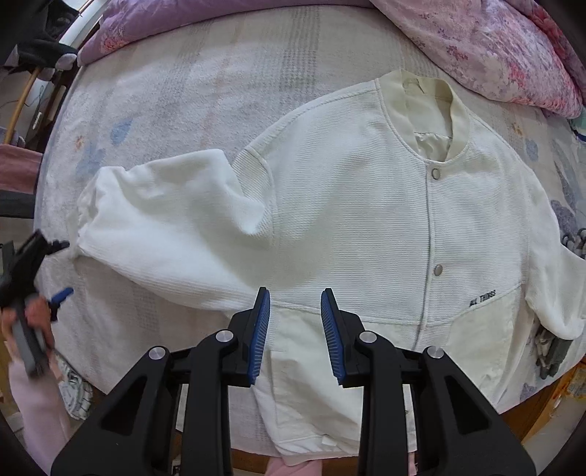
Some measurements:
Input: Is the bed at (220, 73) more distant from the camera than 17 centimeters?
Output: yes
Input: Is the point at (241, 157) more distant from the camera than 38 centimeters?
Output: no
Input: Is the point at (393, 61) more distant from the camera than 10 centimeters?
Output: yes
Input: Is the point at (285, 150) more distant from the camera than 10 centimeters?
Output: yes
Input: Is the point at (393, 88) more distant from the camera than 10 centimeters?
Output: yes
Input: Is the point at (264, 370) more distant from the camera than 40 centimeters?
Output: no
